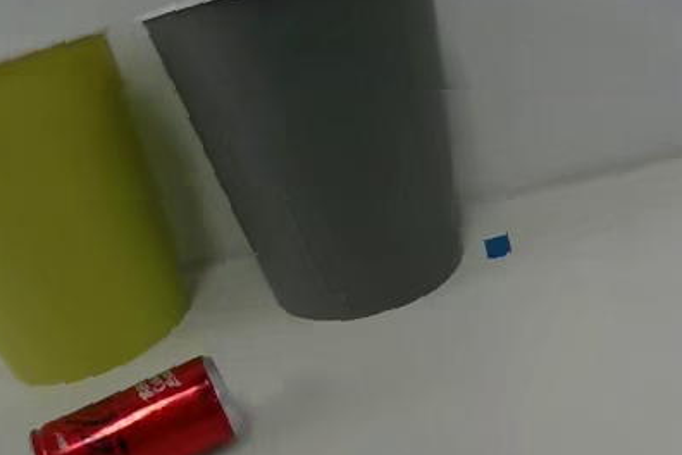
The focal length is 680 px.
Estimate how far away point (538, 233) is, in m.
0.538
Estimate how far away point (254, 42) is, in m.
0.384
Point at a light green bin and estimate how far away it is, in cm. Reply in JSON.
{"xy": [59, 214], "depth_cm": 45.9}
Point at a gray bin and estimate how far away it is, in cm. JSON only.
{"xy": [324, 155], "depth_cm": 42.3}
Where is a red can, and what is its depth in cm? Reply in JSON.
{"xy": [131, 431], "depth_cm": 35.5}
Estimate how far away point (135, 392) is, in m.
0.368
